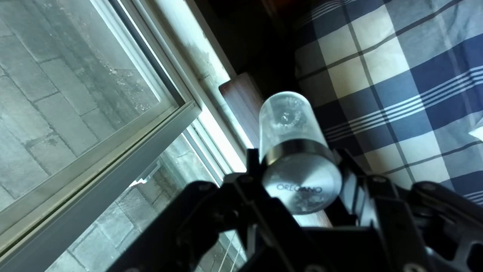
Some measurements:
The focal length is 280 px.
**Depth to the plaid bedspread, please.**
23.8 in

